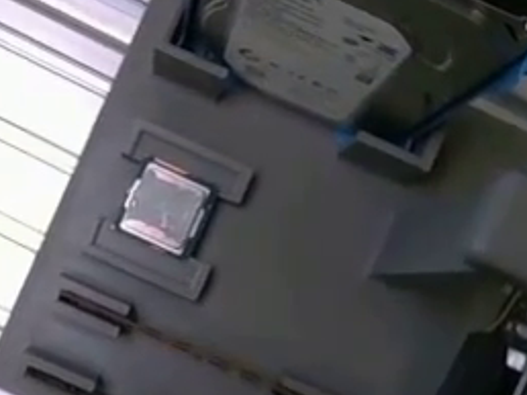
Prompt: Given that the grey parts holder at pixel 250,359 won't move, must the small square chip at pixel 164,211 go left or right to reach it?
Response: right

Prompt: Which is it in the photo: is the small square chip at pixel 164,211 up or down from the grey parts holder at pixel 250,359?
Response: up

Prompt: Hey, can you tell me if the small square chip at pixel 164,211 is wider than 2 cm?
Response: yes

